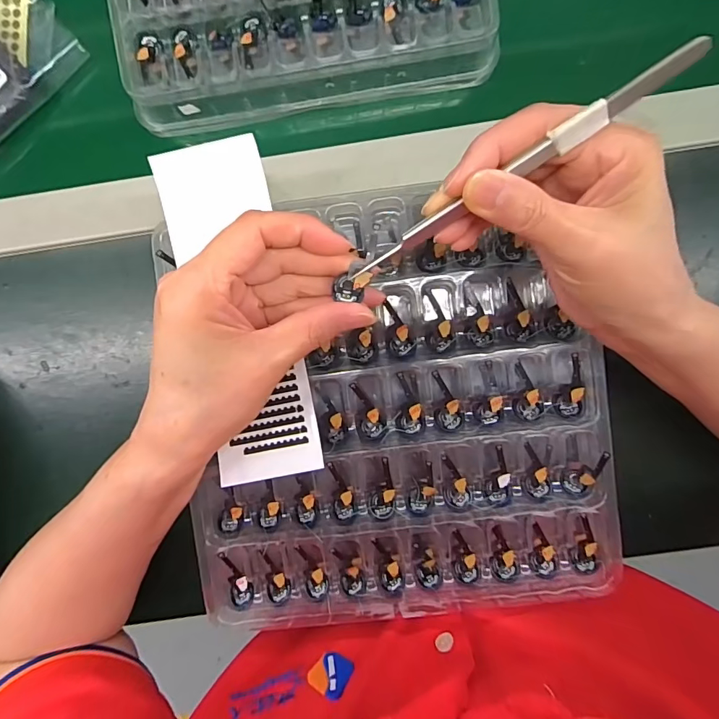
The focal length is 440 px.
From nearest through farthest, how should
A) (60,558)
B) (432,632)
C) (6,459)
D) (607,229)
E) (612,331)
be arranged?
1. (607,229)
2. (612,331)
3. (60,558)
4. (432,632)
5. (6,459)

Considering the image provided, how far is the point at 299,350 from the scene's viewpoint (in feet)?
0.681

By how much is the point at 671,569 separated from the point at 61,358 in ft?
1.683

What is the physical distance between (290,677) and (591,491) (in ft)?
0.708

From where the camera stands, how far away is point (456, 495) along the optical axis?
0.282 meters

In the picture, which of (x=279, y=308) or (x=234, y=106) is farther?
(x=234, y=106)

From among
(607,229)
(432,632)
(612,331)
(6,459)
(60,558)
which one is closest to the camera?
(607,229)

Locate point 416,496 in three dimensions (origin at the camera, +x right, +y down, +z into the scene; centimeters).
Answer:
(3.6, 8.7, 28.2)

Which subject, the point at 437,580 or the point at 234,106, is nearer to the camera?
the point at 437,580

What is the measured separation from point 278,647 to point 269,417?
0.166 metres

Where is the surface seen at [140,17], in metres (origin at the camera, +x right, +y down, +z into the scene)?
(-0.149, -0.233, 0.303)

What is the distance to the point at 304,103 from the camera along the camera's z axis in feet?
1.052

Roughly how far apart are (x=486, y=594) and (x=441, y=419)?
0.373ft

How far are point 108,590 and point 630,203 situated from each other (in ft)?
1.135

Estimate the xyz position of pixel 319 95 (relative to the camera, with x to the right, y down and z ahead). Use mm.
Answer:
(-29, -188, 316)

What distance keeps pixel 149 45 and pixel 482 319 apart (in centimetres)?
29.3

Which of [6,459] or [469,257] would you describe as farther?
[6,459]

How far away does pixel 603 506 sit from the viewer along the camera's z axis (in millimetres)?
272

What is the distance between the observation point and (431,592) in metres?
0.283

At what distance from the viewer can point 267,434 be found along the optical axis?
10.31 inches

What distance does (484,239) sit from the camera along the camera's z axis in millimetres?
270

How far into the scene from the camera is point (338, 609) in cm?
28.2

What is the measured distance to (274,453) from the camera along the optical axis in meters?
0.261
